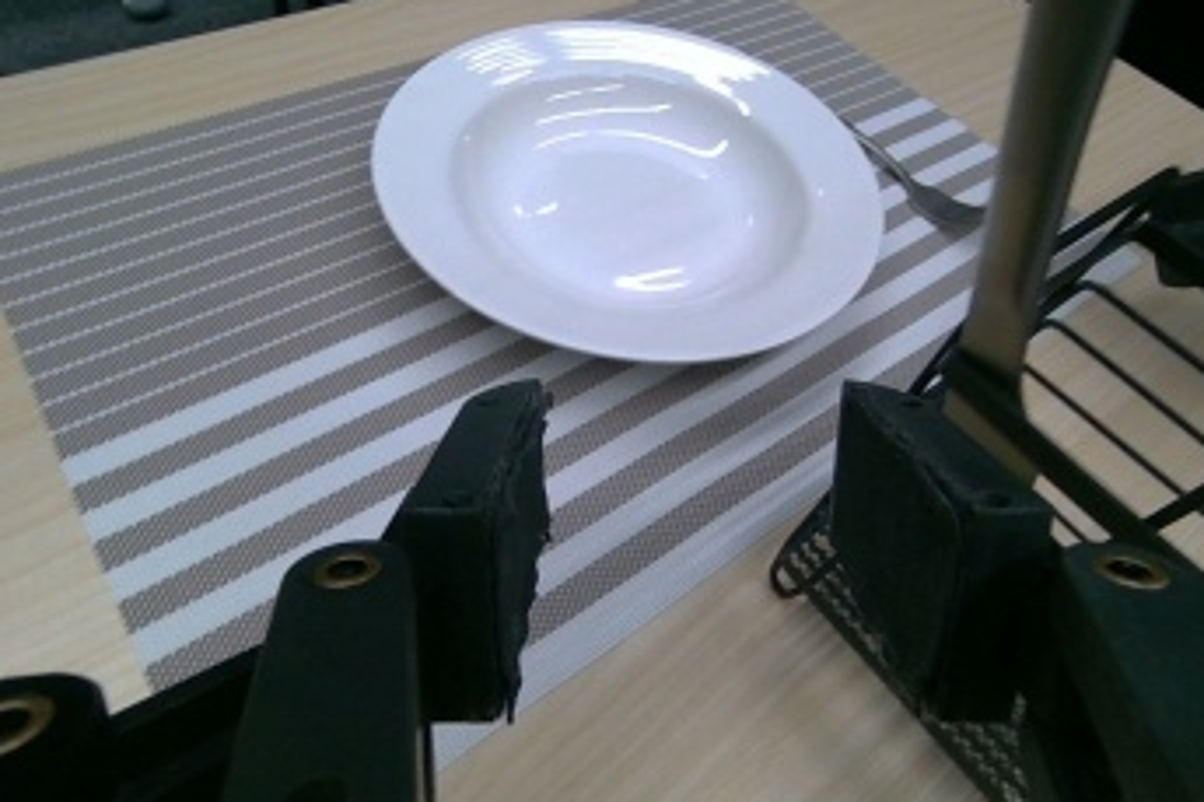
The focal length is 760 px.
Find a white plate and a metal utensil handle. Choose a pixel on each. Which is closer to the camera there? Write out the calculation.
White plate: at (624, 180), depth ≈ 34.8 cm
Metal utensil handle: at (1037, 180), depth ≈ 11.6 cm
Comparison: 11.6 < 34.8
Answer: metal utensil handle
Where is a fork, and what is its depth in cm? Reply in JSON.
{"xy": [918, 187], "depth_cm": 38.5}
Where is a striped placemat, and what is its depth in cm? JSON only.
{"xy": [239, 355], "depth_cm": 27.6}
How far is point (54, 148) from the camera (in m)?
0.322
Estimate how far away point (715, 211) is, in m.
0.345
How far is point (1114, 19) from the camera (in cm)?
10.0
